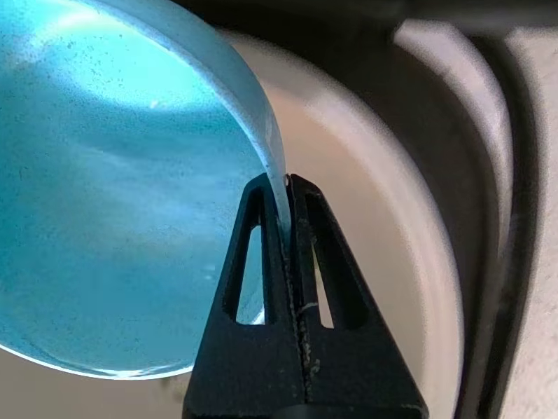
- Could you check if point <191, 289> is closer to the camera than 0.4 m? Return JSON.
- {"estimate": true}
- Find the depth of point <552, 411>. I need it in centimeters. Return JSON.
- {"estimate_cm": 33.2}
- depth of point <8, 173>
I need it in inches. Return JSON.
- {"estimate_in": 6.2}
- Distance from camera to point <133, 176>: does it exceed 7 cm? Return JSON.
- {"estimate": true}
